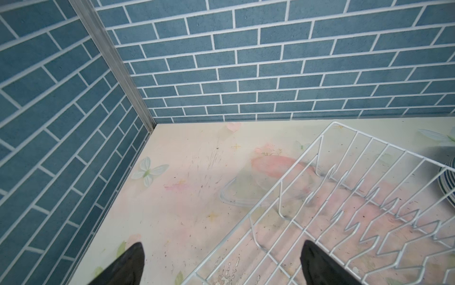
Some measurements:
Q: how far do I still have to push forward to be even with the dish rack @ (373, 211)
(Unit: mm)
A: 192mm.
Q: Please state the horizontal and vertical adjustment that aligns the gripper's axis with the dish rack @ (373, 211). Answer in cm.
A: Right: 33.2cm and down: 16.5cm.
